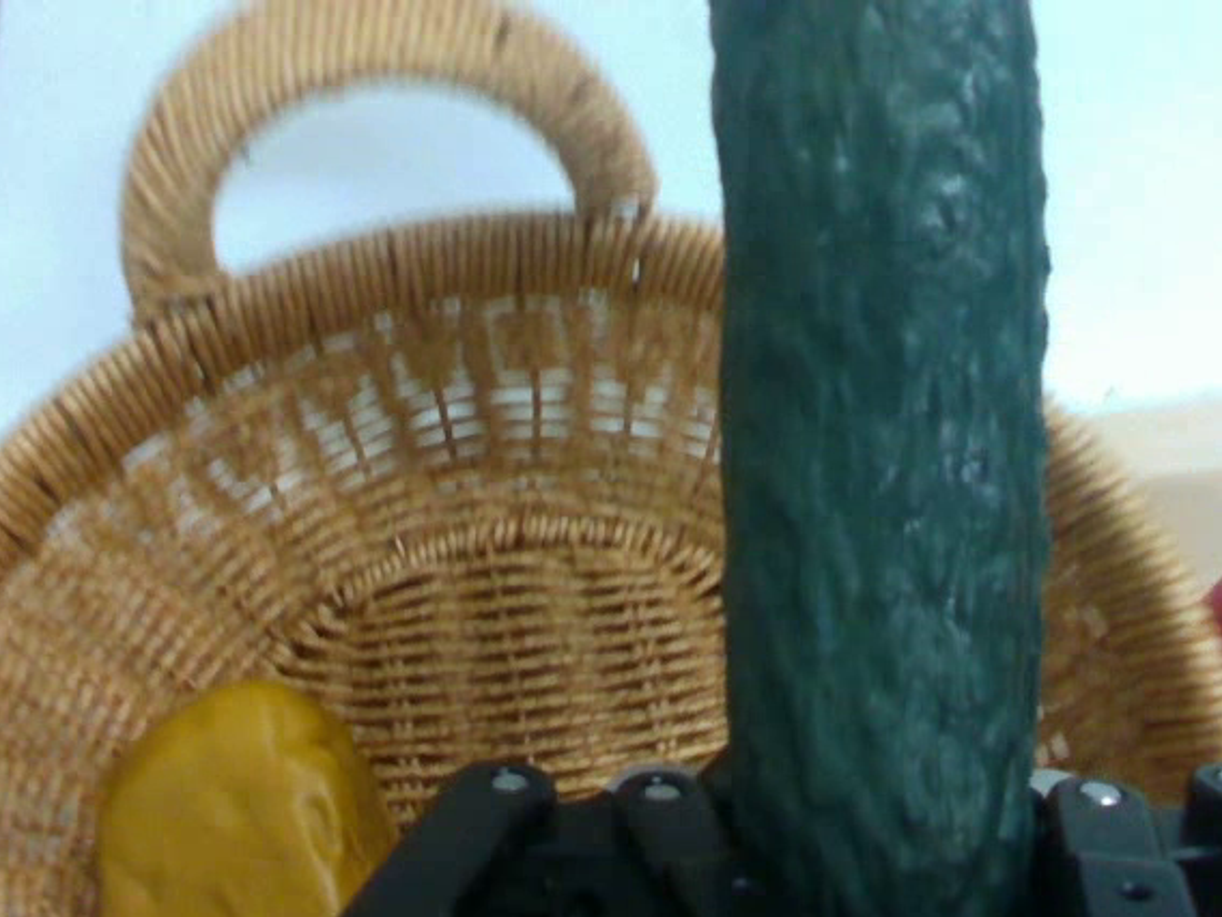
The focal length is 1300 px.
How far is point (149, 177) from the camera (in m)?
0.248
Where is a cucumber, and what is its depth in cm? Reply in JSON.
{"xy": [878, 123], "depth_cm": 11.7}
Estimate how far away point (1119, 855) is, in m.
0.118
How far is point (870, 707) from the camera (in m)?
0.121
